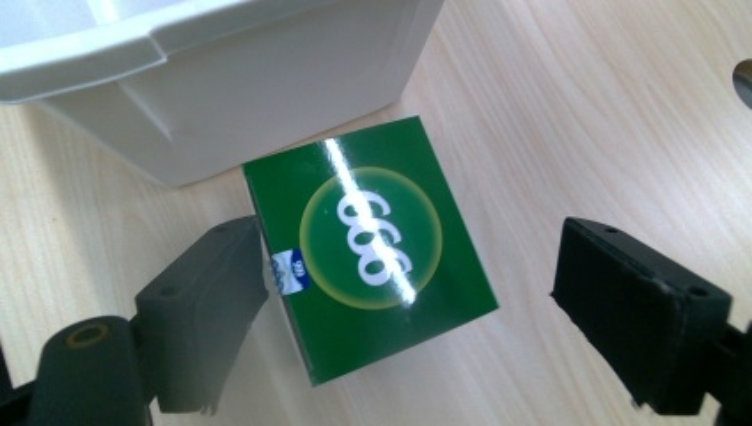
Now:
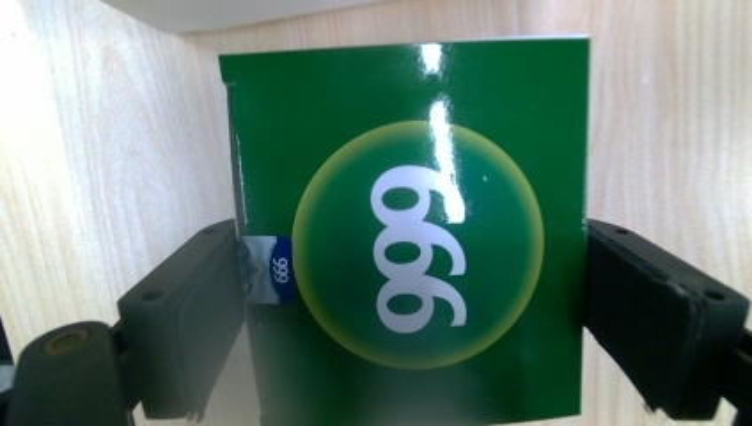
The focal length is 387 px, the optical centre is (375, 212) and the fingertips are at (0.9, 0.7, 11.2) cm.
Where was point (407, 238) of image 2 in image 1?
[364, 230]
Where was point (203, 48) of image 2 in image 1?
[196, 193]
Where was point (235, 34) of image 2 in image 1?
[219, 178]
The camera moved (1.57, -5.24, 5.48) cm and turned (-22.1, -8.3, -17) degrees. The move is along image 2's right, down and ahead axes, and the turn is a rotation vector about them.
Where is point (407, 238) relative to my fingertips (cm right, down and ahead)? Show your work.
Match in image 1: (364, 230)
Lens distortion: small
With the camera's turn undone = (364, 230) rotated by (22.1, 8.3, 17) degrees = (439, 82)
Parallax in y = 82 - 238 = -156 px
Pixels from centre = 82 - 212 = -130 px
Depth = (focal length * move down - pixels from centre * move ahead) / parallax = (387 * (-5.24) - (-130) * 5.48) / (-156) = (-2027.88 - (-712.4)) / (-156) = -1315.48 / (-156) = 8.4 cm
Right of the camera = (x - centre x) * depth / focal length = (407 - 375) * 8.4 / 387 = 0.7 cm
Down from the camera = (y - centre y) * depth / focal length = (238 - 212) * 8.4 / 387 = 0.6 cm
From the fingertips = (right, down, depth) - fingertips = (0.7, 0.6, 8.4) - (0.9, 0.7, 11.2) = (-0.2, -0.1, -2.8) cm
Is that point where the fingertips would close? maybe
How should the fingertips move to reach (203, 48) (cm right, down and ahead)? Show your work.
Match in image 1: (196, 193)
Lens distortion: small
With the camera's turn undone = (196, 193) rotated by (22.1, 8.3, 17) degrees = (280, -10)
Parallax in x = 280 - 203 = 77 px
Pixels from centre = 280 - 375 = -95 px
Depth = (focal length * move right - pixels from centre * move ahead) / parallax = (387 * 1.57 - (-95) * 5.48) / 77 = (607.59 - (-520.6)) / 77 = 1128.19 / 77 = 14.7 cm
Right of the camera = (x - centre x) * depth / focal length = (203 - 375) * 14.7 / 387 = -6.5 cm
Down from the camera = (y - centre y) * depth / focal length = (48 - 212) * 14.7 / 387 = -6.2 cm
From the fingertips = (right, down, depth) - fingertips = (-6.5, -6.2, 14.7) - (0.9, 0.7, 11.2) = (-7.4, -6.9, 3.5) cm
Is that point where the fingertips would close? no
